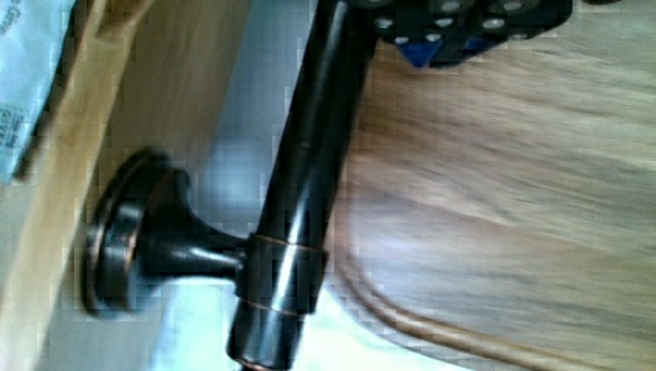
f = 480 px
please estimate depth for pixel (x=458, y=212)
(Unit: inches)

8.5in

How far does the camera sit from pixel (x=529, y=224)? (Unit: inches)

8.4in

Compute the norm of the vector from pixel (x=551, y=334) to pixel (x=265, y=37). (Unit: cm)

19.0cm

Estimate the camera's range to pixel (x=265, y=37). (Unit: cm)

23.4cm

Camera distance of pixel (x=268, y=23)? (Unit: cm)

23.4cm

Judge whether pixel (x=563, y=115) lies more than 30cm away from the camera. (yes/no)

no

